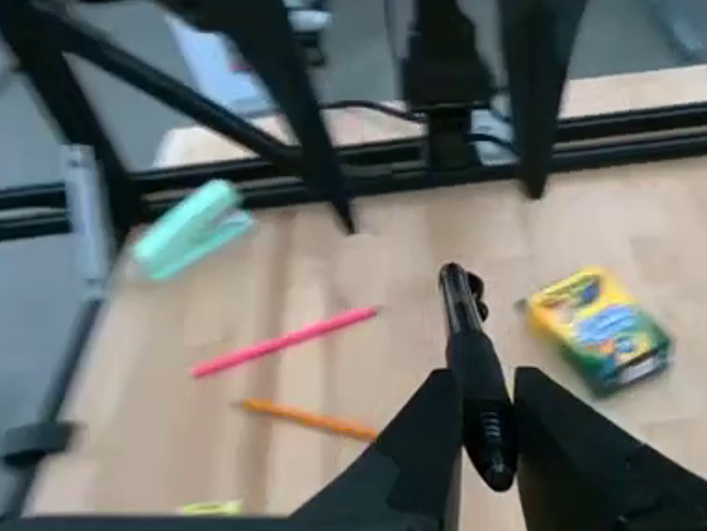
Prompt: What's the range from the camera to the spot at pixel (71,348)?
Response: approximately 0.584 m

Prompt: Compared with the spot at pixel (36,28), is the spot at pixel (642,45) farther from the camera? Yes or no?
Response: yes

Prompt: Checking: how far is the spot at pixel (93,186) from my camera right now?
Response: approximately 0.632 m

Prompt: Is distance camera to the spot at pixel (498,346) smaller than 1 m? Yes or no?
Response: yes

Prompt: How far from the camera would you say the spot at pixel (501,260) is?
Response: approximately 0.561 m

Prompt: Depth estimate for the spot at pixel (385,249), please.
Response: approximately 0.600 m

